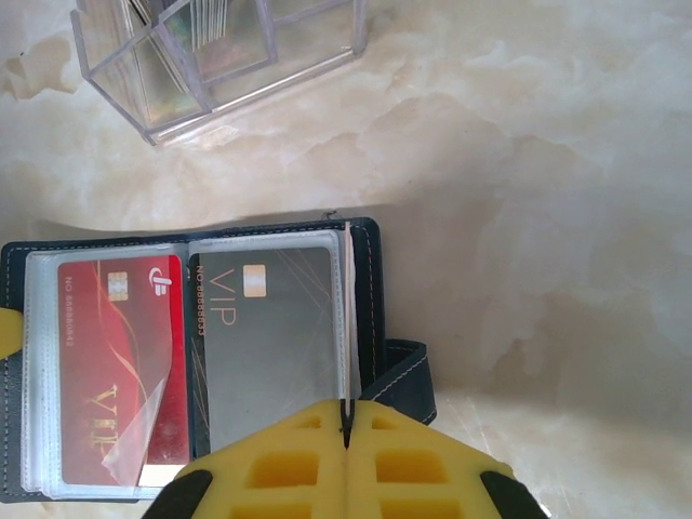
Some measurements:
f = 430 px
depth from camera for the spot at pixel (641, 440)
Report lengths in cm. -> 12.3
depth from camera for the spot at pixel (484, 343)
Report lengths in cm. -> 13.6
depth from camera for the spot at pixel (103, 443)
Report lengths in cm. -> 16.2
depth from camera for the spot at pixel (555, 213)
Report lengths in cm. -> 13.1
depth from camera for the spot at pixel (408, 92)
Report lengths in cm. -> 14.5
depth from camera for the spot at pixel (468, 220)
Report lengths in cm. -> 13.8
